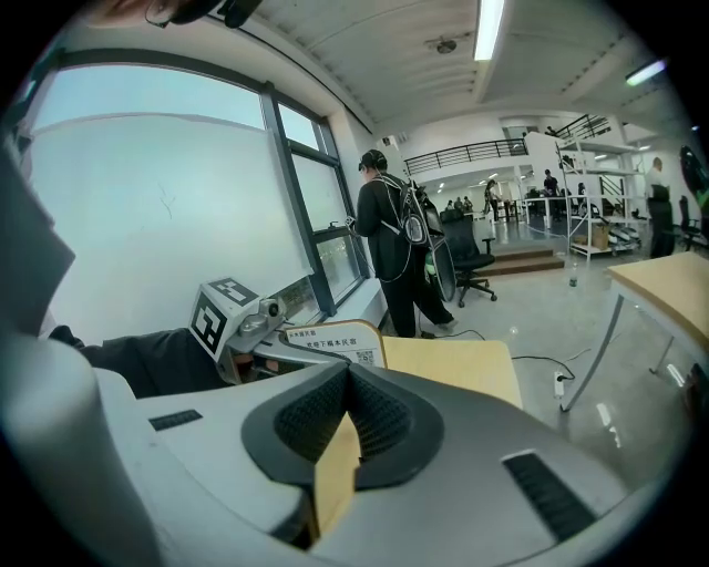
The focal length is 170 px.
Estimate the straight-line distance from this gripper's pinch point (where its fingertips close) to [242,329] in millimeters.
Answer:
125

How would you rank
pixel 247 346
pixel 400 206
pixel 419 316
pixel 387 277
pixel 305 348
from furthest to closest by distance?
pixel 419 316 > pixel 387 277 > pixel 400 206 > pixel 305 348 > pixel 247 346

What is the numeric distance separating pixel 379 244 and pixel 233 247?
90.7cm

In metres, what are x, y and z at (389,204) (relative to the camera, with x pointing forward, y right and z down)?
(0.997, 0.256, -0.515)

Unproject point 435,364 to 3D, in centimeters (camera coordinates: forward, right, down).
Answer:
(29.2, 17.1, 15.9)

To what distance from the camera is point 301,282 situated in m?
1.303

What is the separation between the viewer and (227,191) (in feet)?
2.534

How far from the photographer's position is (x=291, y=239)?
1.208 meters

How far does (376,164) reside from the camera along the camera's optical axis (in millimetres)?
1031

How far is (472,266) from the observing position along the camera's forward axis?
1454 millimetres

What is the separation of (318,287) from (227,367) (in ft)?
3.904

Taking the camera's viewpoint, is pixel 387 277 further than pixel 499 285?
No

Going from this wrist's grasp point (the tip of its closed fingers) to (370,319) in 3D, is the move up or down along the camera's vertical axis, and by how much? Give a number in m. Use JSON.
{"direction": "down", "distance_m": 0.251}

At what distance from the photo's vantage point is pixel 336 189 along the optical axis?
1743mm

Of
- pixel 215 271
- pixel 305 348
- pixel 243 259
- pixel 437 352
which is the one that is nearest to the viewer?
pixel 305 348

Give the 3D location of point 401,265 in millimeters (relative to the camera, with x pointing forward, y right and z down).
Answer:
(1107, 355, -132)

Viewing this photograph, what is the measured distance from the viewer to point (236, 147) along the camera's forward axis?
0.779 meters

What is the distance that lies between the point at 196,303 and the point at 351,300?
1458mm

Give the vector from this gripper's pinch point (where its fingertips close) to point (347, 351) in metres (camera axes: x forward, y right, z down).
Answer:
(0.068, 0.005, 0.020)

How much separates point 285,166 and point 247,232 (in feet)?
2.020

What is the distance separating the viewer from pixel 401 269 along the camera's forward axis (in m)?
1.119

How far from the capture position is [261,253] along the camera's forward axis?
0.986 m

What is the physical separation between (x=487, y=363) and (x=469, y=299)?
173.3 cm

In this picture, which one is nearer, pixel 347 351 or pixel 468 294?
pixel 347 351

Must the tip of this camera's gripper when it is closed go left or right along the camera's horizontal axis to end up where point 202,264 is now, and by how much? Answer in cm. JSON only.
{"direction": "left", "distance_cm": 72.0}

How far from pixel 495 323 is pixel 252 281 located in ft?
6.222

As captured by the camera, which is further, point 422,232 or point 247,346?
point 422,232
